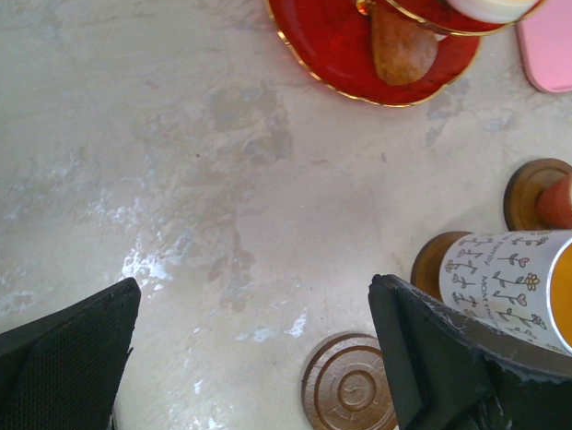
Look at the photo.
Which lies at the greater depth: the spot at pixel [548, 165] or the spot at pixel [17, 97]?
The spot at pixel [548, 165] is farther.

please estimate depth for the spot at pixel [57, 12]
The spot at pixel [57, 12] sits about 0.346 meters away.

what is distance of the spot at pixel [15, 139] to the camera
Its depth is about 0.334 meters.

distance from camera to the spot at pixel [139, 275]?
Looks like 0.353 meters.

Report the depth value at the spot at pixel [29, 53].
That's 0.339 meters.

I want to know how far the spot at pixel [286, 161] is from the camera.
0.389 meters, roughly.

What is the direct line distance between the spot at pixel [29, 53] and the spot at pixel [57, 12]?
They're about 0.045 meters apart.

